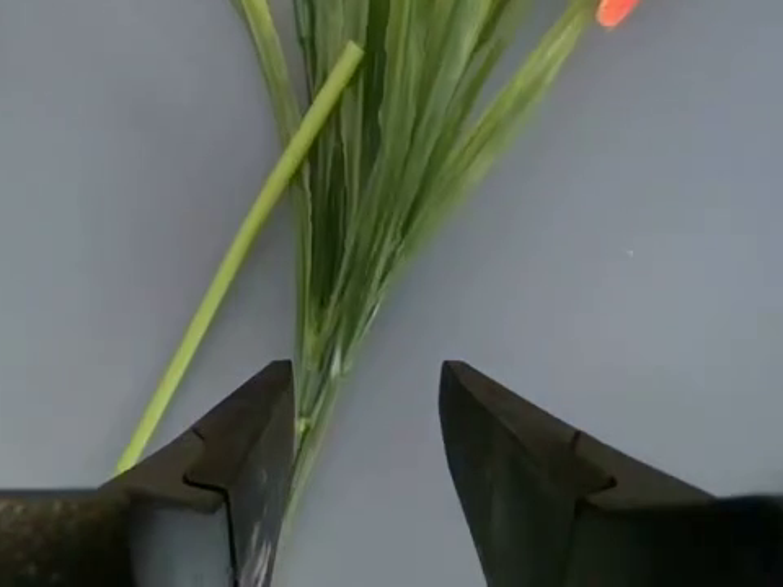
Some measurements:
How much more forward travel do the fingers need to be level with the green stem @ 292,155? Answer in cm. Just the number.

3.0

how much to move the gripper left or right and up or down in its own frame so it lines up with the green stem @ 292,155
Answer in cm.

left 1.7 / up 4.3

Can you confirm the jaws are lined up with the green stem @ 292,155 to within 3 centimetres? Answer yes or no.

no

